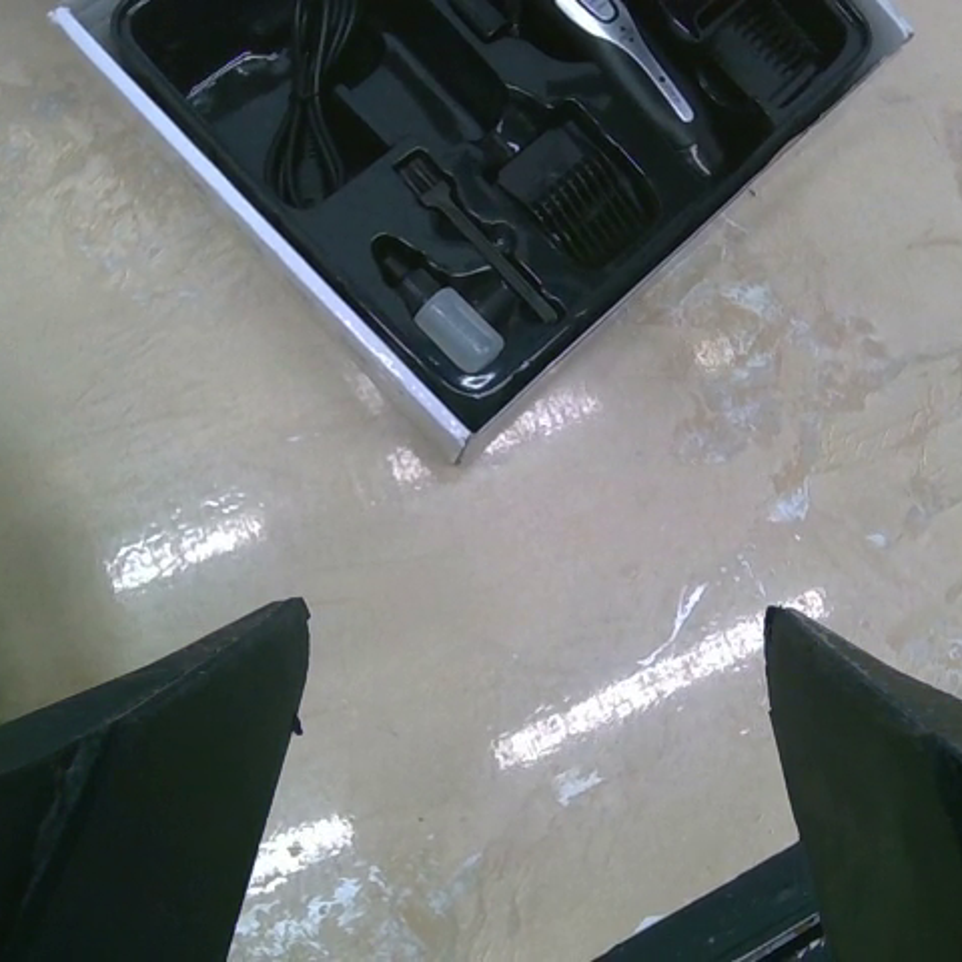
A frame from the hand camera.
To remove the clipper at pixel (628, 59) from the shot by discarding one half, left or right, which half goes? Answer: right
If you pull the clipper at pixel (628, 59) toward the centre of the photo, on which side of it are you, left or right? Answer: left
